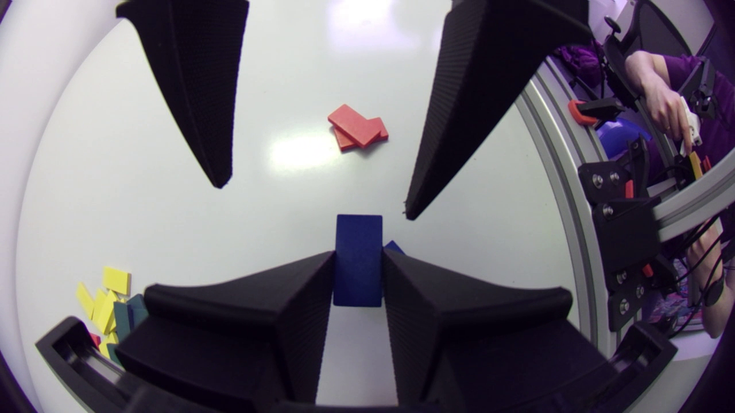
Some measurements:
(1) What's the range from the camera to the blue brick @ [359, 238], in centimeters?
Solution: 15.2 centimeters or so.
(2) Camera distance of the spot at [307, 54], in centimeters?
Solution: It's roughly 26.1 centimeters from the lens.
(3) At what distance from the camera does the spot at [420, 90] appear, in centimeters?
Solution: Roughly 24.3 centimeters.
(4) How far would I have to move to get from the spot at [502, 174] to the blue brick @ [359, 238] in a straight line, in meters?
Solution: roughly 0.148 meters
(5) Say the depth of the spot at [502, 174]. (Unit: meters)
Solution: 0.209 meters, roughly.
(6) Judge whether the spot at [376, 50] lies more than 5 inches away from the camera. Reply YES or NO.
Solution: YES
